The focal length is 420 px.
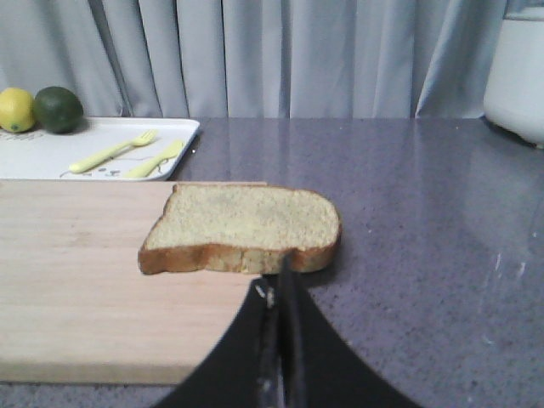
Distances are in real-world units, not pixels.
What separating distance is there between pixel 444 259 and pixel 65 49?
69.9 cm

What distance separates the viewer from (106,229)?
34.2 centimetres

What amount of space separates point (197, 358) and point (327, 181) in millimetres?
308

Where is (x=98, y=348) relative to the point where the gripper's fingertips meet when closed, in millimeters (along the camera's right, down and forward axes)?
(-94, 50, 108)

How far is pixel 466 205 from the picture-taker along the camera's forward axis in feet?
1.406

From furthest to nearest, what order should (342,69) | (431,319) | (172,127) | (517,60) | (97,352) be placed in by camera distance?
1. (342,69)
2. (172,127)
3. (517,60)
4. (431,319)
5. (97,352)

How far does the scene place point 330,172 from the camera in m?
0.516

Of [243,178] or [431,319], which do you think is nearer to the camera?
[431,319]

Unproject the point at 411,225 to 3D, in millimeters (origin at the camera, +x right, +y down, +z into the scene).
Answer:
(131, 29, 387)

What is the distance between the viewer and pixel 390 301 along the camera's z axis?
0.940 ft

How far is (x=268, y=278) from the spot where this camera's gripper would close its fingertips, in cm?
17.8

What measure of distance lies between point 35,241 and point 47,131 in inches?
15.60

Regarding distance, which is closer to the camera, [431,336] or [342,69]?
[431,336]

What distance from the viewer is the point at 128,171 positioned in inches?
19.78

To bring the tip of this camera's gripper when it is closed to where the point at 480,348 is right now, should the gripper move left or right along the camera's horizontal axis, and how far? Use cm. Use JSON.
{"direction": "right", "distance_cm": 12.1}

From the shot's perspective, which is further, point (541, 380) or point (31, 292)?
point (31, 292)

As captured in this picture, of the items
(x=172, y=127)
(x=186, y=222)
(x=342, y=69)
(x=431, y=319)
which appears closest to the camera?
(x=431, y=319)

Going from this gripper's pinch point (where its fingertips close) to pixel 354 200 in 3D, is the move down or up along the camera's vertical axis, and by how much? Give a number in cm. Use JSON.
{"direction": "up", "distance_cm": 2.6}

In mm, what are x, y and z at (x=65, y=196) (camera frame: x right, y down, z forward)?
(-194, 2, 400)

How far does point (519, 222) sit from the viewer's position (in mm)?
395

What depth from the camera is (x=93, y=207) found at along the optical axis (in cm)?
37.8

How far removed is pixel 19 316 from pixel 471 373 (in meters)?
0.257

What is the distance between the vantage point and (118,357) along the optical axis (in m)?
0.220

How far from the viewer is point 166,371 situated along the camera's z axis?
218 millimetres

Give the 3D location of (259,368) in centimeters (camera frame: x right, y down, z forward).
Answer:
(-0.2, 3.1, 7.4)

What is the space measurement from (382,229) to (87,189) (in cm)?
28.8
